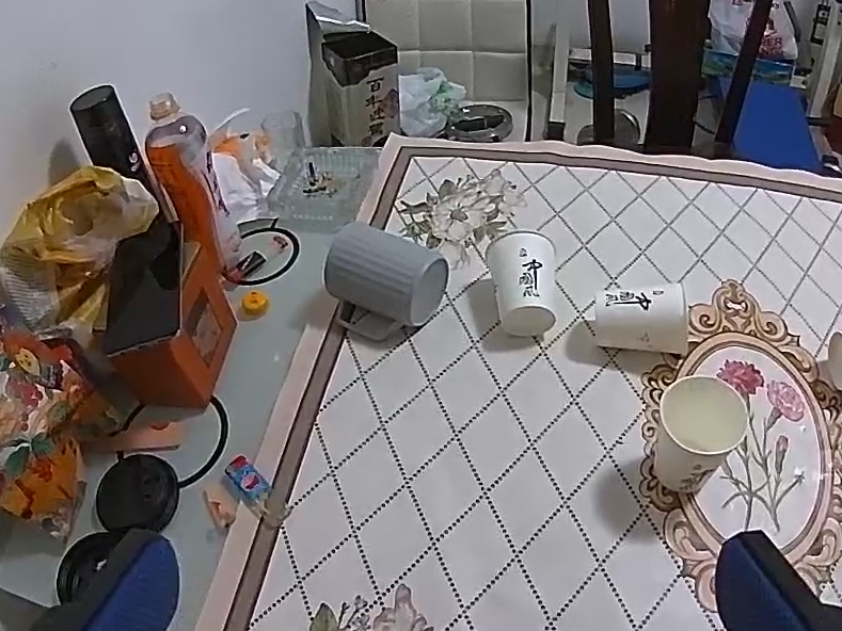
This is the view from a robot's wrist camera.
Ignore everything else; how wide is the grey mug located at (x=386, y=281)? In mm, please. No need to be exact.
about 123 mm
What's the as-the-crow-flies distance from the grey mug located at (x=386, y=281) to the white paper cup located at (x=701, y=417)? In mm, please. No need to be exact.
about 315 mm
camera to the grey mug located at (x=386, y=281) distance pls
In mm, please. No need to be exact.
about 627 mm
